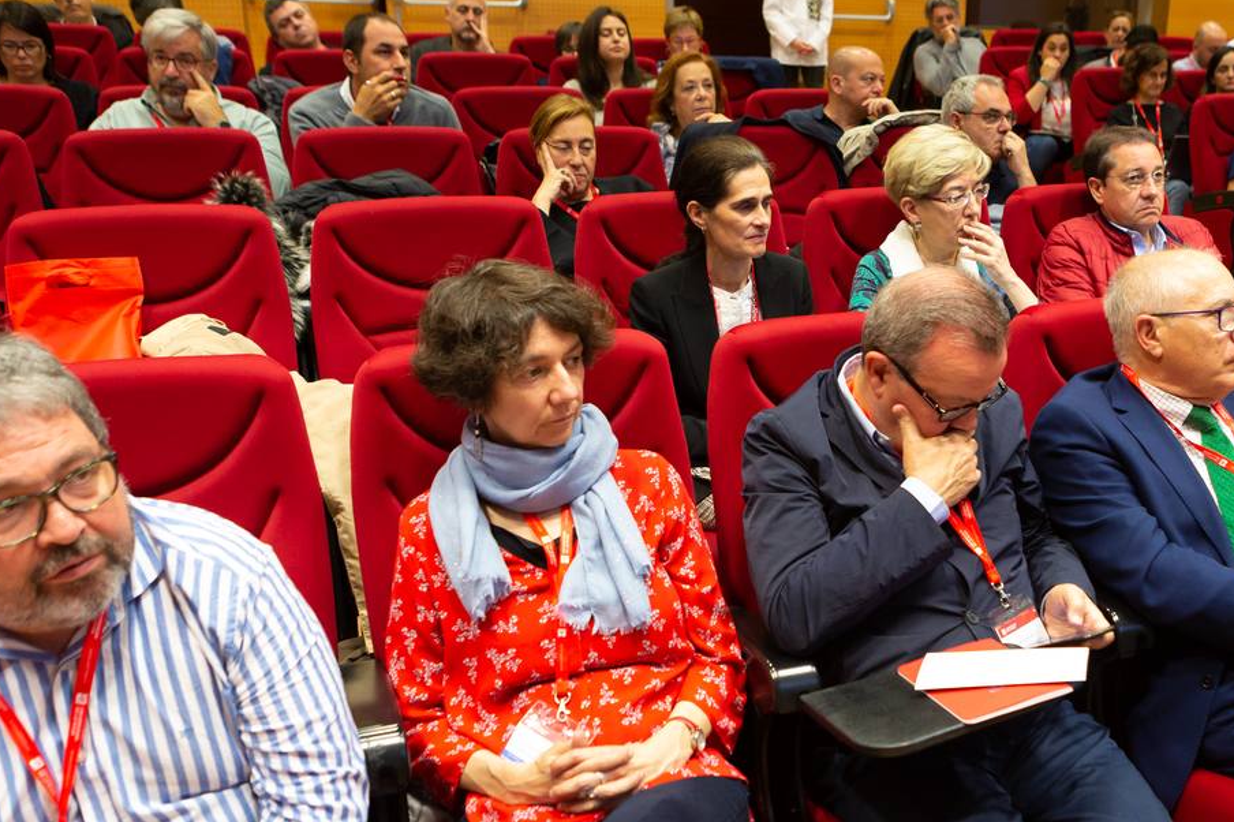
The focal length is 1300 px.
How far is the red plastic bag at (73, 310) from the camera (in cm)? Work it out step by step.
Edges: (7, 310), (142, 310)
Physical span ~ 24.4 cm
Span in the image = 142 - 7 = 135 px
Depth = focal length * physical span / span in the image = 1300 * 24.4 / 135 = 235.0 cm
